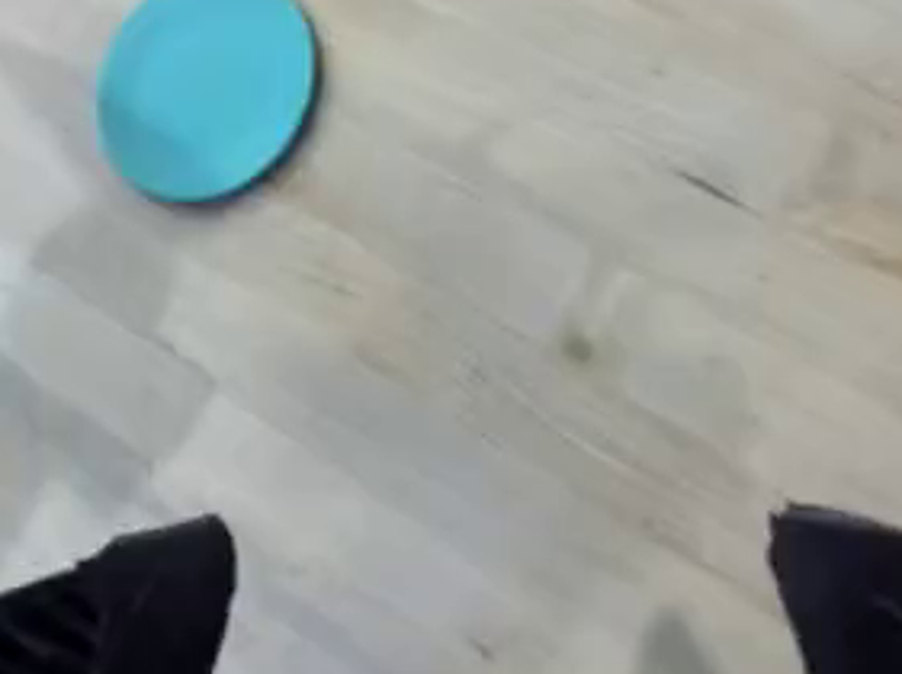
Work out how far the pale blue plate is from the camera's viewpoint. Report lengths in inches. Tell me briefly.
In camera coordinates, the pale blue plate has a depth of 21.8in.
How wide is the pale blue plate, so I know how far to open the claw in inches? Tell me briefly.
The width of the pale blue plate is 4.5in.
